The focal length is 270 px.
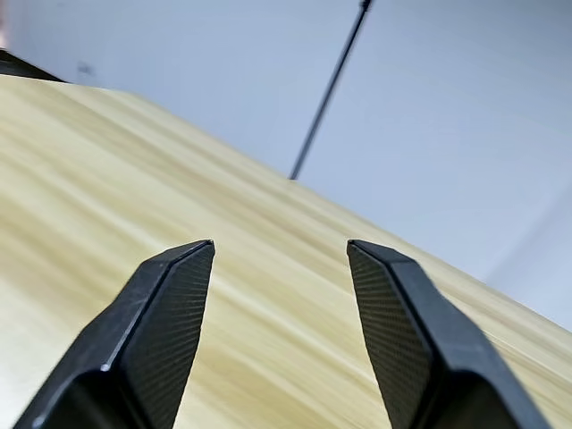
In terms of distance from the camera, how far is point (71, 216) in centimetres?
29.4

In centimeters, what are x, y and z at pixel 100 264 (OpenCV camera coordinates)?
(-17.6, 3.3, 25.9)

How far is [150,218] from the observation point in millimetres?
348

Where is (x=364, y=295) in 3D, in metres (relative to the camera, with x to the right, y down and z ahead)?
(0.025, 0.021, 0.086)

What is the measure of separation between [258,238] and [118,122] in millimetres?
432

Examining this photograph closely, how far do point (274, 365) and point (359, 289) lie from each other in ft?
0.62

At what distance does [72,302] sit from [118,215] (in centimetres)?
13.7

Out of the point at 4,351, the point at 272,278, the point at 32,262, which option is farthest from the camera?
the point at 272,278

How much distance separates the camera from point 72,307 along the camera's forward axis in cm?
21.4

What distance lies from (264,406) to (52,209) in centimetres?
29.4

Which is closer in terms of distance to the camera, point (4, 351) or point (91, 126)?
point (4, 351)

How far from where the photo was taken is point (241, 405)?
0.672 feet

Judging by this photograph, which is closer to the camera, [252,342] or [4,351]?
[4,351]

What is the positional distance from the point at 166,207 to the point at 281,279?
19.3 centimetres

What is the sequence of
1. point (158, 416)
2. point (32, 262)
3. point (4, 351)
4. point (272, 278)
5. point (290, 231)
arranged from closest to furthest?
1. point (158, 416)
2. point (4, 351)
3. point (32, 262)
4. point (272, 278)
5. point (290, 231)

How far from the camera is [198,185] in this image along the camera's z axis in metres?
0.49

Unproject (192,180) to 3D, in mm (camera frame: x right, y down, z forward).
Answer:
(-169, -91, 498)

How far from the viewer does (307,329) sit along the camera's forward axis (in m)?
0.30

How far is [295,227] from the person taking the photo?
1.686 feet

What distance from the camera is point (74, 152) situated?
40.6 centimetres

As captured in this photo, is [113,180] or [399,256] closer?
[399,256]

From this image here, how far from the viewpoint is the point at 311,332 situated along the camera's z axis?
11.81 inches

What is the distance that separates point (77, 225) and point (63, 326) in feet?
0.42
